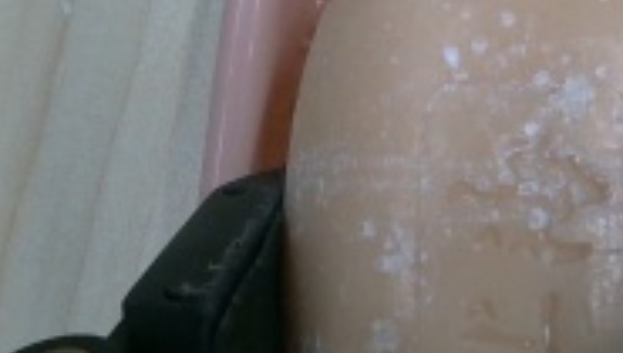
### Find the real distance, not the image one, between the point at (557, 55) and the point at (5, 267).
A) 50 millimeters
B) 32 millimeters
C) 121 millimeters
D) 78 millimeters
C

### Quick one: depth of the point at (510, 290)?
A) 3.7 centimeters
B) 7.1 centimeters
B

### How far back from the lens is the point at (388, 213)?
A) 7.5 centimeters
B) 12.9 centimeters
A

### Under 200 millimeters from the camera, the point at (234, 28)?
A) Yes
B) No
A

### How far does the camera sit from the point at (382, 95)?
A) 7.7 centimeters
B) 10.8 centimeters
A

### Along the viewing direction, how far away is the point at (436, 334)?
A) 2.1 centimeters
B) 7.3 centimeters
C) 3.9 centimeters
B

